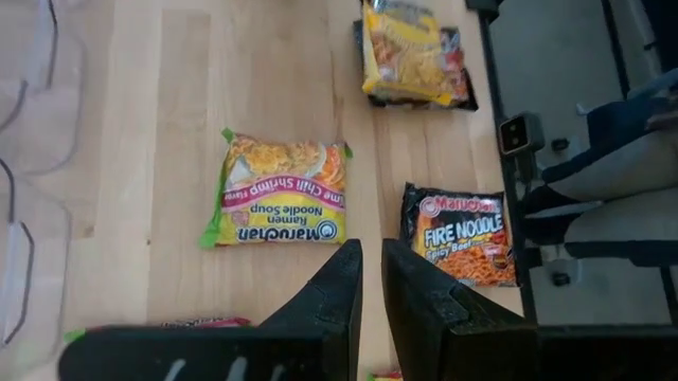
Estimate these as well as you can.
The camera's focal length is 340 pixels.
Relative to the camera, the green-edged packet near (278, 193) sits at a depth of 12.8 in.
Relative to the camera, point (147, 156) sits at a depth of 13.0 in.
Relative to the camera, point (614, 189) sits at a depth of 30.9 in.
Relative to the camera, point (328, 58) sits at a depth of 16.3 in.
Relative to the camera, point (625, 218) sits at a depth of 29.6 in.
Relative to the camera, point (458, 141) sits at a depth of 17.6 in.
